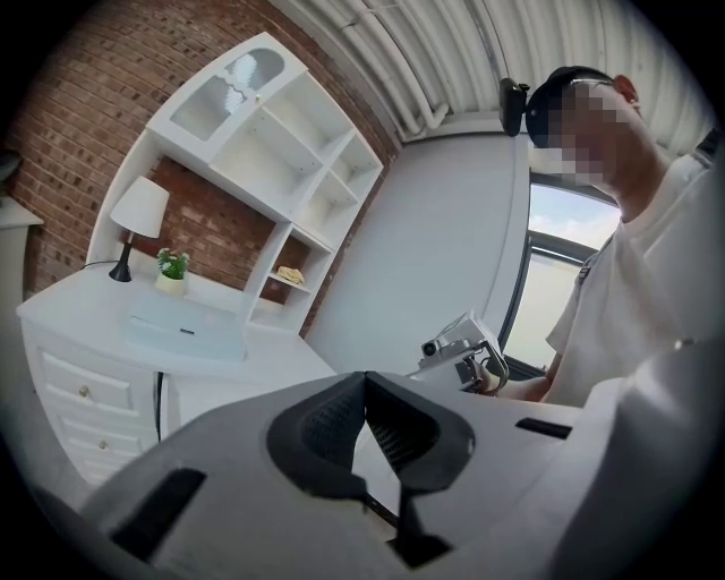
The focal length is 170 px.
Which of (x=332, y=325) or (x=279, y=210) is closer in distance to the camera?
(x=279, y=210)

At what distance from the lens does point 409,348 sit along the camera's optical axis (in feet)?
2.758

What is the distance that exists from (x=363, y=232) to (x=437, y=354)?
4.130 feet

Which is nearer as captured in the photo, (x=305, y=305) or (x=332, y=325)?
(x=305, y=305)

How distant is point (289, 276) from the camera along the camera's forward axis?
79.8 cm

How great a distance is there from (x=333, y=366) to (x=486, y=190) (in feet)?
4.928

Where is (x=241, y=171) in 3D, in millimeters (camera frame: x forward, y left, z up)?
(635, 592, 580)

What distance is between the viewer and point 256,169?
2.228ft

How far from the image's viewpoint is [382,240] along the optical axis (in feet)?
3.920

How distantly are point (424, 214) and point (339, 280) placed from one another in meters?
0.778

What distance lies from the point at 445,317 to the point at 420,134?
149.9 centimetres

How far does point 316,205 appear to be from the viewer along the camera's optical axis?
1001 mm

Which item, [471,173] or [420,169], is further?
[420,169]

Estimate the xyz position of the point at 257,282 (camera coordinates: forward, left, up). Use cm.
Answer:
(71.7, 48.5, 3.2)

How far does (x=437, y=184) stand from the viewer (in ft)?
3.518

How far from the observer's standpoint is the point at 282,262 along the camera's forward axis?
1013 millimetres

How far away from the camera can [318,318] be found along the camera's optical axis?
1301mm

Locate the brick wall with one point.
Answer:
(68, 126)
